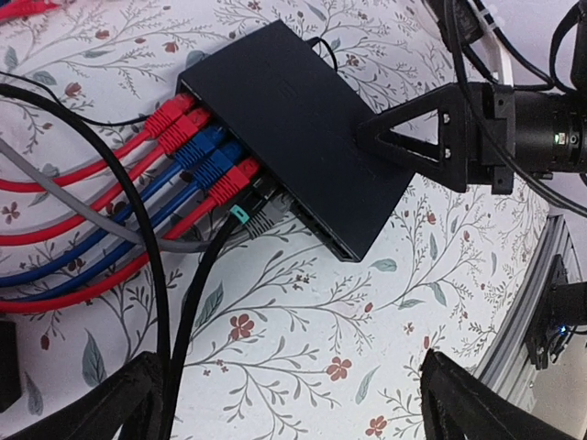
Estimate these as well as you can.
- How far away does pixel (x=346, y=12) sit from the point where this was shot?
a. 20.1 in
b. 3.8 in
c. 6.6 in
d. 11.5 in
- d
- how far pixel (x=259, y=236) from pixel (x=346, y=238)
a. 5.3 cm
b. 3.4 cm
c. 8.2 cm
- a
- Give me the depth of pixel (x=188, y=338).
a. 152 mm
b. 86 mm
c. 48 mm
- a
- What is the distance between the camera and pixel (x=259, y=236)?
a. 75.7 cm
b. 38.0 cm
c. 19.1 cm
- c
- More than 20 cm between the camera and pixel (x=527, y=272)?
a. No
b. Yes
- b
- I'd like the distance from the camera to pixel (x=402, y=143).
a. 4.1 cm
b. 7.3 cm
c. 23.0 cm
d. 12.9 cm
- c
